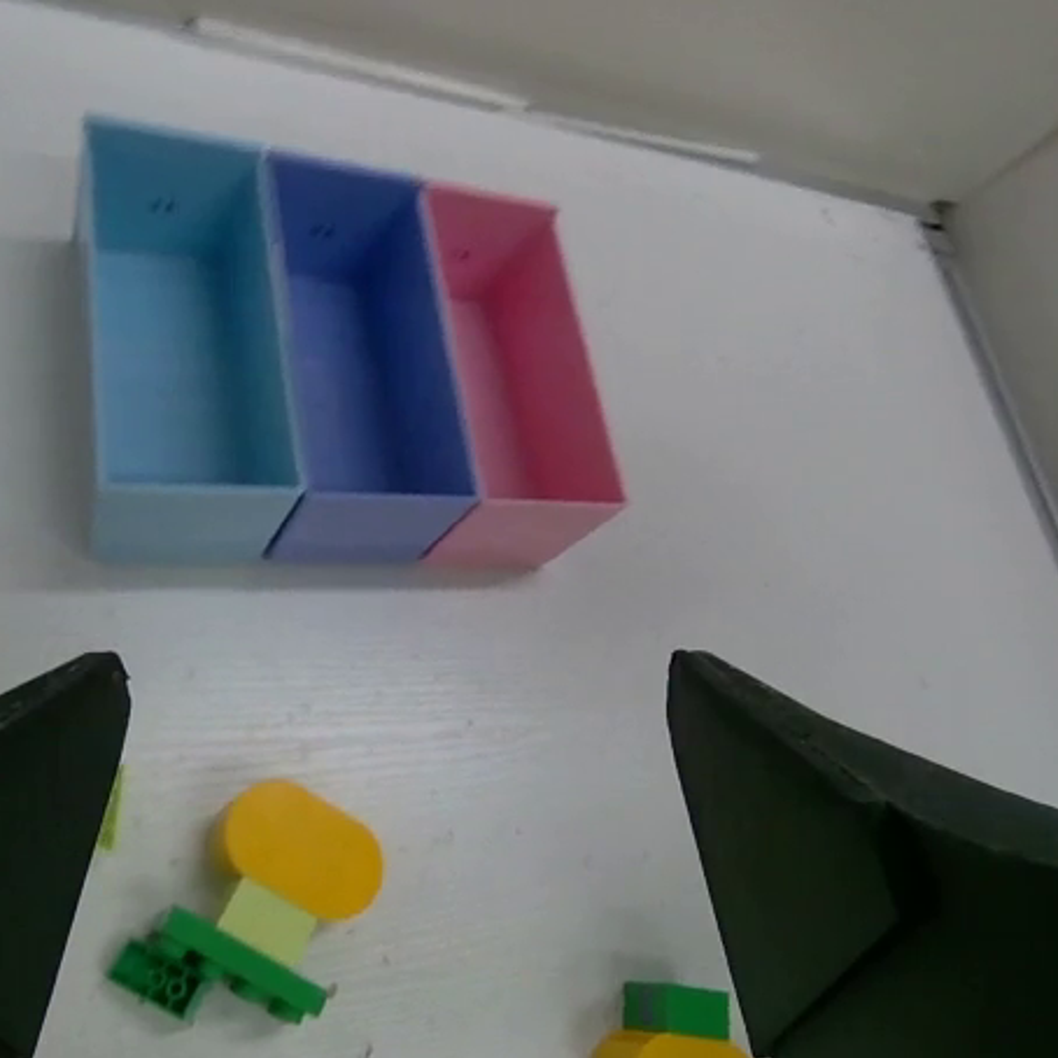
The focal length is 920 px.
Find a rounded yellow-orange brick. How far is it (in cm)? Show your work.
Location: (287, 840)
Edge pixels: (227, 807), (378, 889)
Size in pixels = √((378 − 227)² + (889 − 807)²) = 172 px
Real size ≈ 6.4 cm
Depth = focal length × real size / size in pixels = 920 × 6.4 / 172 = 34.2 cm
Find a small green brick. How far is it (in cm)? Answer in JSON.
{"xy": [656, 1007], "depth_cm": 37.4}
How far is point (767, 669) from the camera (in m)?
0.496
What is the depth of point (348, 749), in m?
0.387
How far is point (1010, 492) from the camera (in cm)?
65.2
